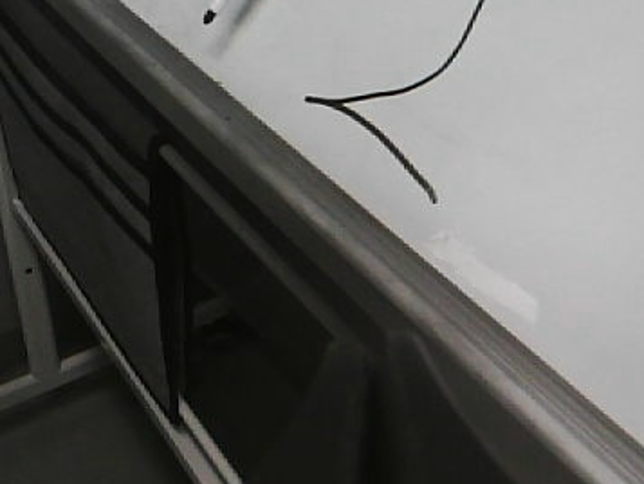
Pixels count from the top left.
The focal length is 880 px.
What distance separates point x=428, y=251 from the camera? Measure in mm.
327 millimetres.
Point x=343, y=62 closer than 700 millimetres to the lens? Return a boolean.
True
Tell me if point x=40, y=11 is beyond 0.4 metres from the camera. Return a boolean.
True
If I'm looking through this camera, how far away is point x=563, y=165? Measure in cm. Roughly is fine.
30 centimetres.
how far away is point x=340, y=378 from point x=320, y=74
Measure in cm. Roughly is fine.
30 centimetres.
